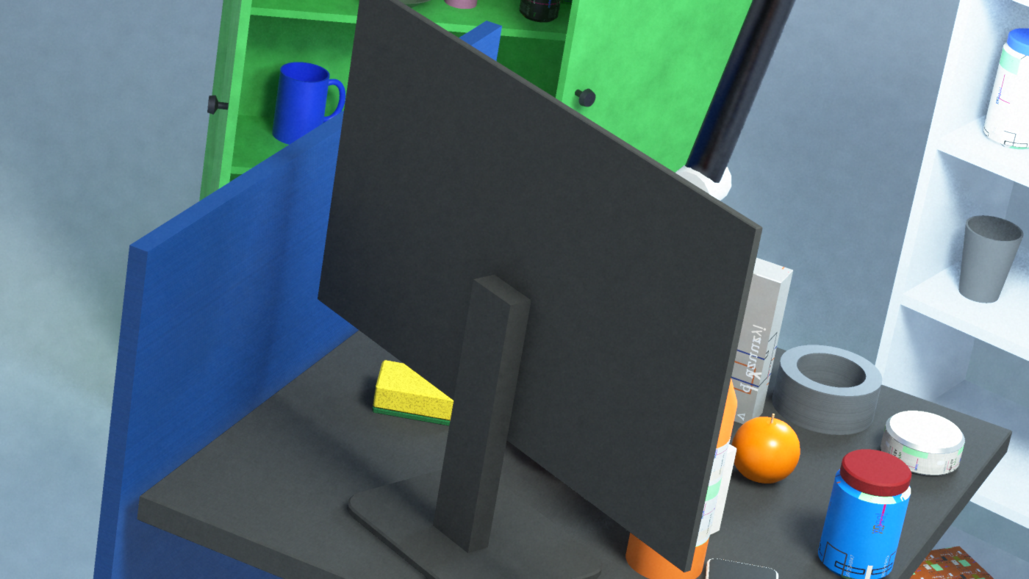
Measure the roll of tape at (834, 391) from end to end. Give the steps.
Physical span ≈ 11.0 cm
Opposite edges: (776, 378), (877, 401)
Apparent span = √((877 − 776)² + (401 − 378)²) = 104 px
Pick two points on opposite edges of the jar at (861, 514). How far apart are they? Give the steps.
Physical span ≈ 7.4 cm
Opposite edges: (828, 506), (903, 524)
Apparent span = √((903 − 828)² + (524 − 506)²) = 77 px
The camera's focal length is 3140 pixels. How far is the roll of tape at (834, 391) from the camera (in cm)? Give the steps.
Depth = focal length × physical span ÷ apparent span = 3140 × 11.0 ÷ 104 = 332.1 cm
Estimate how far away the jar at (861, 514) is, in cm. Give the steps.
Depth = focal length × physical span ÷ apparent span = 3140 × 7.4 ÷ 77 = 301.8 cm
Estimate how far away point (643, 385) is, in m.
2.797
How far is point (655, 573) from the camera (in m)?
3.025
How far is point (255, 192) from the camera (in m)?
3.077
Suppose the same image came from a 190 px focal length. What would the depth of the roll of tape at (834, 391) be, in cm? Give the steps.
Depth = focal length × physical span ÷ apparent span = 190 × 11.0 ÷ 104 = 20.1 cm
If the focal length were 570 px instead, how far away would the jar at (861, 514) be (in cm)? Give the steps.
Depth = focal length × physical span ÷ apparent span = 570 × 7.4 ÷ 77 = 54.8 cm
